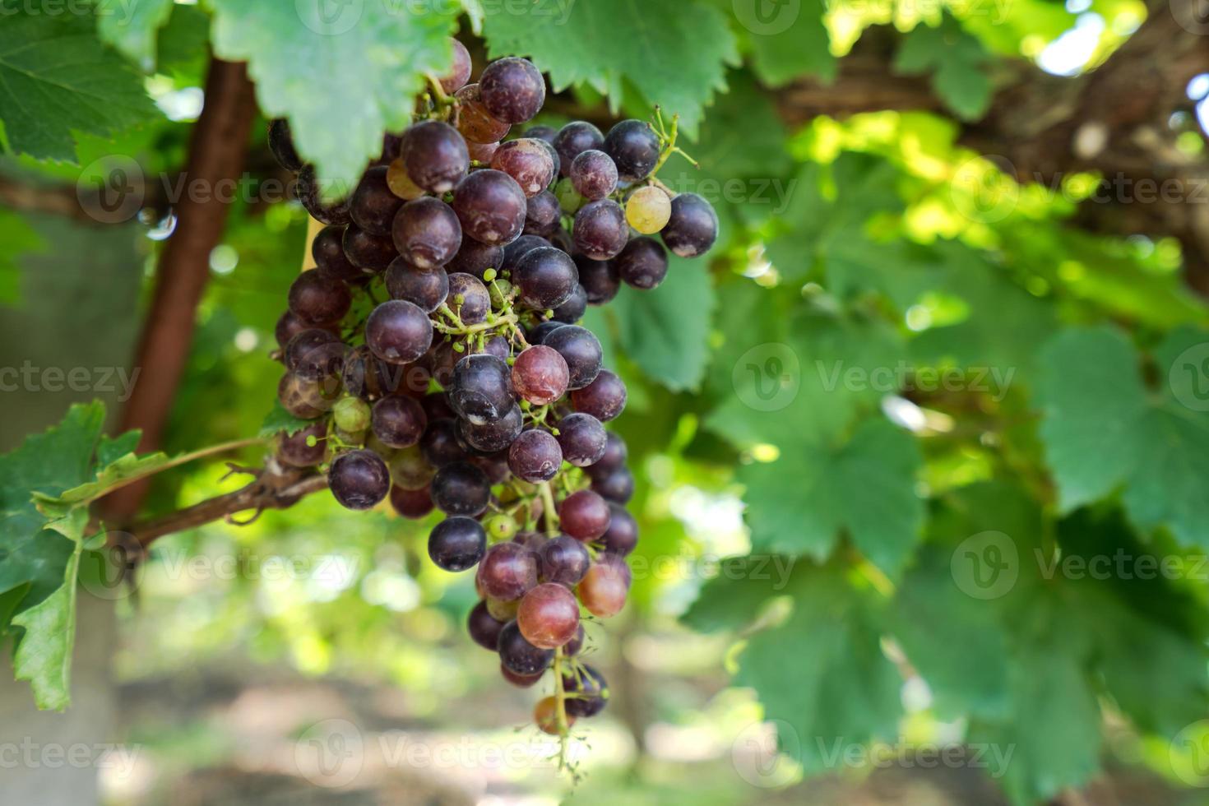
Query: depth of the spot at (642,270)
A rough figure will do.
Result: approx. 30 centimeters
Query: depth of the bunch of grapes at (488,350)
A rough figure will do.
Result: approx. 26 centimeters
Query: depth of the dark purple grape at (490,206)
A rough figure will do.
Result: approx. 25 centimeters
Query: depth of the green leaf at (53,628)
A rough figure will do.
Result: approx. 28 centimeters
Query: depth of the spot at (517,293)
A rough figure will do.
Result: approx. 27 centimeters
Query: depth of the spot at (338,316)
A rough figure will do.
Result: approx. 29 centimeters
